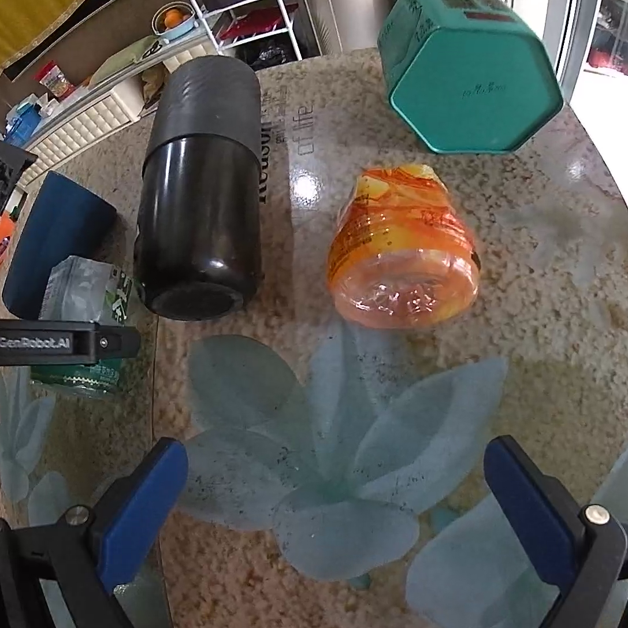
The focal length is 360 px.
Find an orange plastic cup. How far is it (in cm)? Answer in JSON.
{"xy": [401, 251], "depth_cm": 12.0}
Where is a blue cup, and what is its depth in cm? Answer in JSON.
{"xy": [58, 240], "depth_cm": 19.9}
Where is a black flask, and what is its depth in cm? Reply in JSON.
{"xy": [199, 193], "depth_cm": 14.9}
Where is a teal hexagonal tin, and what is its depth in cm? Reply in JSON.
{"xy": [468, 66], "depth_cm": 13.4}
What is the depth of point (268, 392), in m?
0.183
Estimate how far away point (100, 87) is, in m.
1.111
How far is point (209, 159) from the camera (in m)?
0.155
